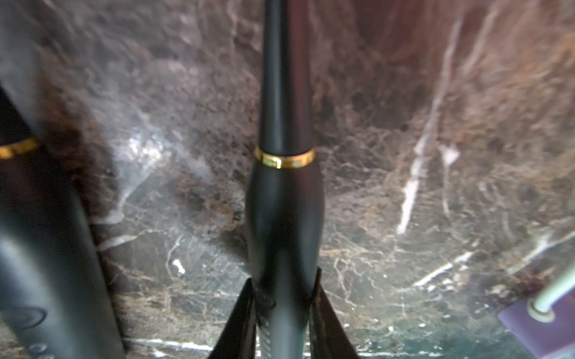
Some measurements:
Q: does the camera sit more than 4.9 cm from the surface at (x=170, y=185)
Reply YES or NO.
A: YES
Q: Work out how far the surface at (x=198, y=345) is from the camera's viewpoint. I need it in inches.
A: roughly 5.0 in
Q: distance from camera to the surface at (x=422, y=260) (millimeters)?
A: roughly 118 mm
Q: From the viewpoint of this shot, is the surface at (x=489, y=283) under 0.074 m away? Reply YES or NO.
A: NO
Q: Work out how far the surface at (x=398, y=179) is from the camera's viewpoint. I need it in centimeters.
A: roughly 8.6 cm
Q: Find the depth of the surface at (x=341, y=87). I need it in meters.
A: roughly 0.064 m
